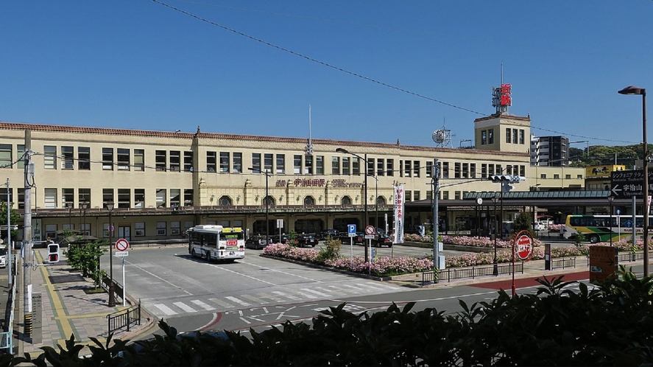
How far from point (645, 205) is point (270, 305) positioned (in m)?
14.9

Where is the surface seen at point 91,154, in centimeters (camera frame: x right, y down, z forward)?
(-2496, -309, 5941)

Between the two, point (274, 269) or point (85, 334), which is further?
point (274, 269)

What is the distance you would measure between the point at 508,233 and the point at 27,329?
5958cm

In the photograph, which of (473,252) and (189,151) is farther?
(189,151)

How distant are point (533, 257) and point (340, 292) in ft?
64.9

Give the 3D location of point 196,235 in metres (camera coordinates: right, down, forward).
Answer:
(-10.48, 4.20, 45.22)

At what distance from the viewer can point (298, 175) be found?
70750 millimetres

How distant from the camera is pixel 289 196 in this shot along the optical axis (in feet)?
228

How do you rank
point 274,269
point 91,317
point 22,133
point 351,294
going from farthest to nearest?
point 22,133 → point 274,269 → point 351,294 → point 91,317

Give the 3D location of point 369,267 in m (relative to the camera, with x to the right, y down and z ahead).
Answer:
(2.57, 4.98, 33.03)

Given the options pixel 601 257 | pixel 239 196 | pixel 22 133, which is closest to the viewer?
pixel 601 257

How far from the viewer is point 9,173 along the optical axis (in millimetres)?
55281

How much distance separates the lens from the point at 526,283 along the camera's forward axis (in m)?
30.3

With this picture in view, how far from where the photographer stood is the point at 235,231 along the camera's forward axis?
41031mm

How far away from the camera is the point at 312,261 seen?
129ft

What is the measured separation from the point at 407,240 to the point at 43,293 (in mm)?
38704

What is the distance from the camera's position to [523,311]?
7266mm

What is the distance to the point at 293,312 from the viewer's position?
2225 centimetres

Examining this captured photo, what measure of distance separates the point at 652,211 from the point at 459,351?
212 feet

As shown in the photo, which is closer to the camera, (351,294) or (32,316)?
(32,316)

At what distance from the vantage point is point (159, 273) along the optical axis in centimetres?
3597

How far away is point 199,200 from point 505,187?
43848 mm
